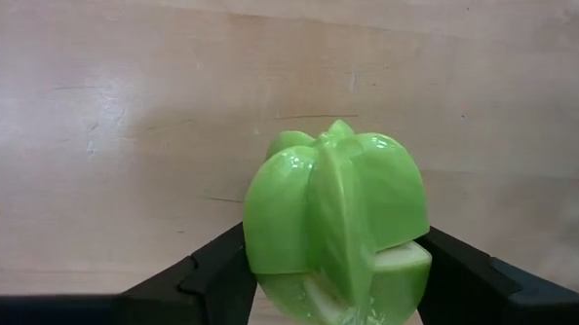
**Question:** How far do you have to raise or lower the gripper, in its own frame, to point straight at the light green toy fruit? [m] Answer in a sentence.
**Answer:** Move 0.020 meters up.

